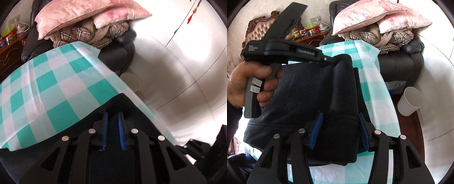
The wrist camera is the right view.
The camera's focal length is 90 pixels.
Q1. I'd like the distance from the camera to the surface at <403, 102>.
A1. 64.6 cm.

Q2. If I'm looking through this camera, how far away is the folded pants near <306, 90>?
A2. 15.1 cm.

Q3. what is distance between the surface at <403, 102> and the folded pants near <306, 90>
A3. 80.8 cm.

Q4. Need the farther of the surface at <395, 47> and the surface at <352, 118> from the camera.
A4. The surface at <395, 47>.

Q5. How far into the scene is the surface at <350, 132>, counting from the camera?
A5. 9.1 cm.

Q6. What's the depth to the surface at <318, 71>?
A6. 17.2 cm.

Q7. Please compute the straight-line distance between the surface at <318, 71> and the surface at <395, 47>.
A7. 64.9 cm.

